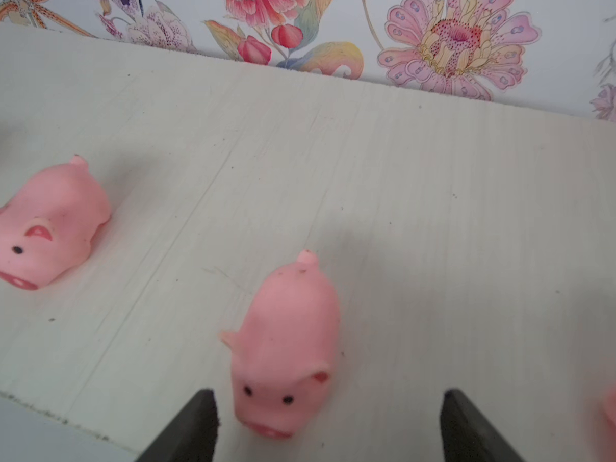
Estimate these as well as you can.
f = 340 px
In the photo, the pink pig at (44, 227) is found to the left of the gripper.
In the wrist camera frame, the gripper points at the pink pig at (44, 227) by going up.
